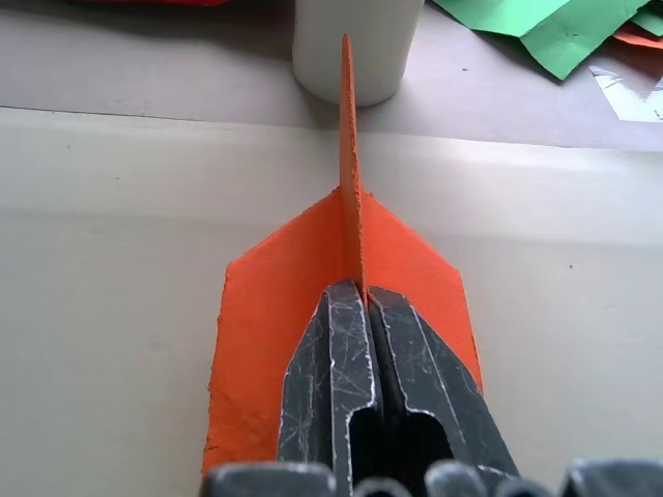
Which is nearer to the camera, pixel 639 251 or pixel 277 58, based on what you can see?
pixel 639 251

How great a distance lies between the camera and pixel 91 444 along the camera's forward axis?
12.2 centimetres

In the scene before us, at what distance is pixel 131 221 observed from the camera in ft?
0.534

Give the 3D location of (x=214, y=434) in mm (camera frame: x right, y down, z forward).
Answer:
(-29, 47, 101)

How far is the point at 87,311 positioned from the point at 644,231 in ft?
0.832

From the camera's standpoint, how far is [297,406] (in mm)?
61

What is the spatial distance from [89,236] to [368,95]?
0.146m

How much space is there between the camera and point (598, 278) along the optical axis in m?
0.183

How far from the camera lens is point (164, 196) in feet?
0.561

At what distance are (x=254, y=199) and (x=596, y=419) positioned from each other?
6.25 inches

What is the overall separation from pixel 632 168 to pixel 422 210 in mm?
137

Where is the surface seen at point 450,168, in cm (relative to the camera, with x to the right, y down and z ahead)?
(5.9, -3.9, 20.5)

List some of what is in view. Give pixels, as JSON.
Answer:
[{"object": "paper airplane", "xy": [342, 272]}]

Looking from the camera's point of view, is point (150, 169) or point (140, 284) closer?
point (140, 284)

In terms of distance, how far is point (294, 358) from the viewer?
0.228ft

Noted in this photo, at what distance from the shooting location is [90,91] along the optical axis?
0.196m

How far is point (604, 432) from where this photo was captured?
5.76 inches

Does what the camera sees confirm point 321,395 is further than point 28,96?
No
